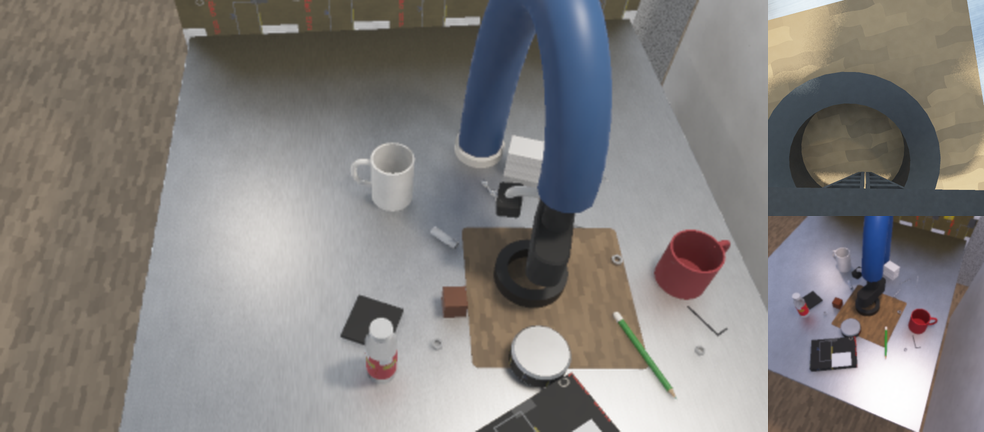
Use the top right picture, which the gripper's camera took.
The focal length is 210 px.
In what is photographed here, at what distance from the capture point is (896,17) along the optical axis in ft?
0.468

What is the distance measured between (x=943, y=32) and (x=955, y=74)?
30 millimetres

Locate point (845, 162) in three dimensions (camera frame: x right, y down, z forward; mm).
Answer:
(-23, 40, 157)

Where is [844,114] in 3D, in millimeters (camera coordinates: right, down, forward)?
(-23, 5, 152)

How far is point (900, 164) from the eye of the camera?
159mm

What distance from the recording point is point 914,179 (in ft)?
0.443

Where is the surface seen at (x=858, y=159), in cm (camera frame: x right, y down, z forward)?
(-1.3, 3.9, 15.7)

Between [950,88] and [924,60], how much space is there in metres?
0.027

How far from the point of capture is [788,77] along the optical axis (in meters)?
0.147

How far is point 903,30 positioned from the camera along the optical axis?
0.144 metres

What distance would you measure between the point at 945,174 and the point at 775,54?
15.0 cm

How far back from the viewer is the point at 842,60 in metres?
0.146

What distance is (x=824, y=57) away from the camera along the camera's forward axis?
0.476ft

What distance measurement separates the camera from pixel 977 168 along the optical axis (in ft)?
0.528

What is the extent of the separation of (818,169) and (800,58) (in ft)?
0.269

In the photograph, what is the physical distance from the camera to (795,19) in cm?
14.1

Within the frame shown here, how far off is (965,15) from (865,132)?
0.341ft
